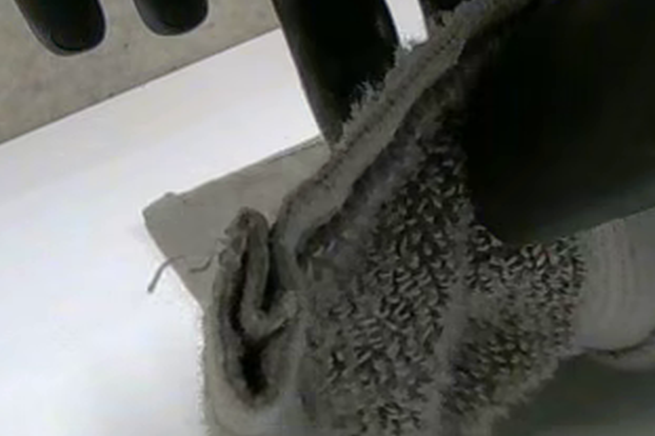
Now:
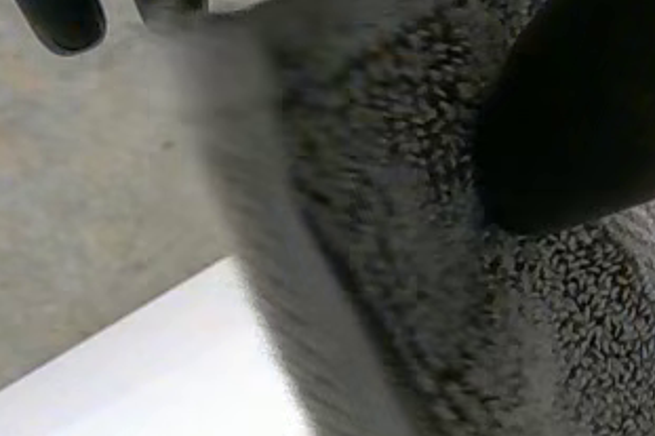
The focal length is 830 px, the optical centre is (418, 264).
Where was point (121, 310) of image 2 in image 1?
[17, 128]
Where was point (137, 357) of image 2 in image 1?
[22, 172]
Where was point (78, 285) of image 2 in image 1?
out of view
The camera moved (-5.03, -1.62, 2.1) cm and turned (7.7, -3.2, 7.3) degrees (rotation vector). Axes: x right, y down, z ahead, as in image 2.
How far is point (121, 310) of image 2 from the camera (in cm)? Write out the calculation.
In image 1: (17, 128)
Lens distortion: small
With the camera's turn undone = (17, 128) rotated by (-7.7, 3.2, -7.3) degrees = (69, 290)
Shift in x = 69 − 121 = -52 px
Pixels from centre = 69 − 418 = -349 px
Depth = (focal length × move right − pixels from centre × move ahead) / shift = (830 × (-5.03) − (-349) × 2.1) / (-52) = (-4174.9 − (-732.9)) / (-52) = -3442 / (-52) = 66.2 cm
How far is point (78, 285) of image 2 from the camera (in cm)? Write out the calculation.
In image 1: out of view, so can't triangulate
Depth by eye ≈ 63.4 cm
